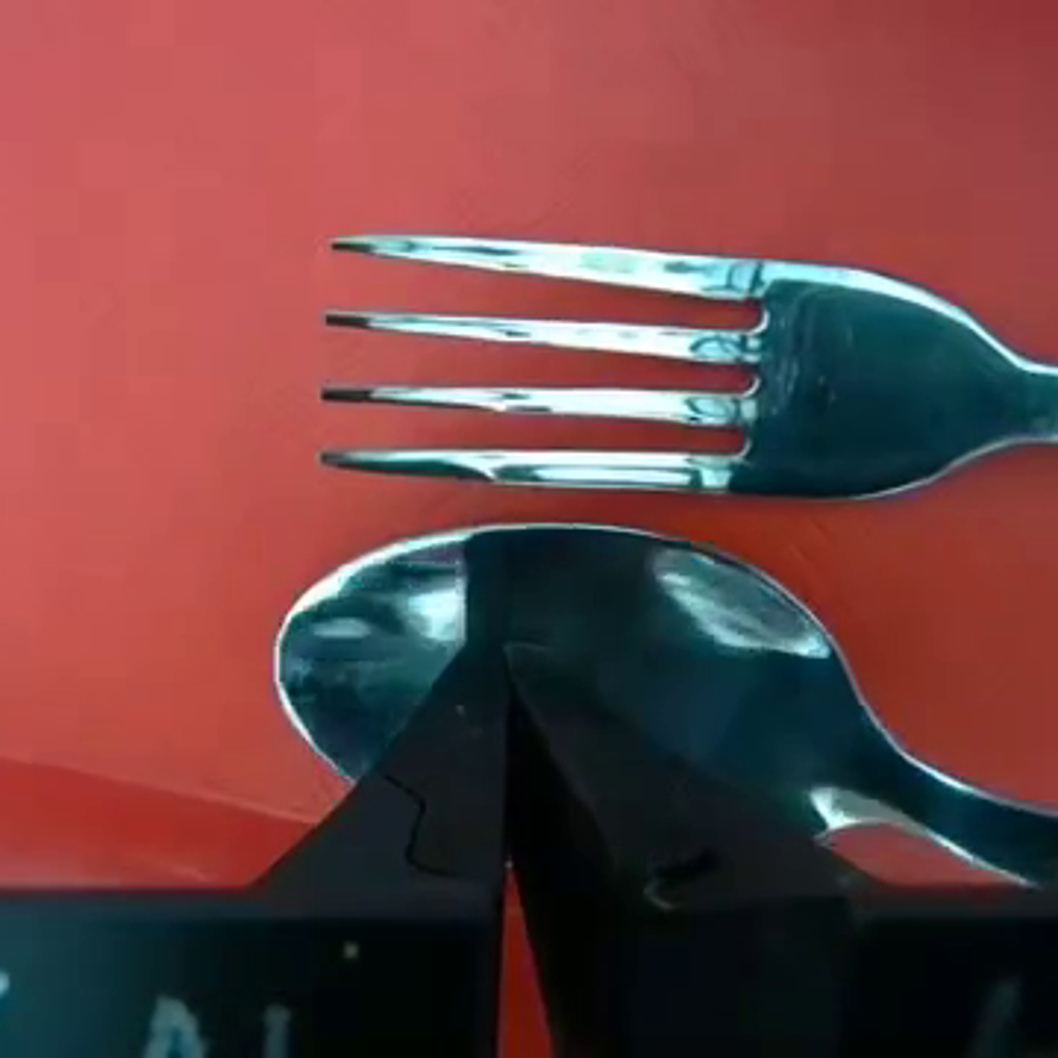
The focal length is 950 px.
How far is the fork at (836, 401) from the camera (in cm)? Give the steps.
True size ≈ 2.5 cm
Opposite edges: (831, 496), (845, 267)
Size in the image = √((845 - 831)² + (496 - 267)²) = 229 px
Depth = focal length · true size / size in the image = 950 · 2.5 / 229 = 10.4 cm
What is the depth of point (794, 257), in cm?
10.2
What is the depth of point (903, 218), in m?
0.099
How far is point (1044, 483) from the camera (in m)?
0.100
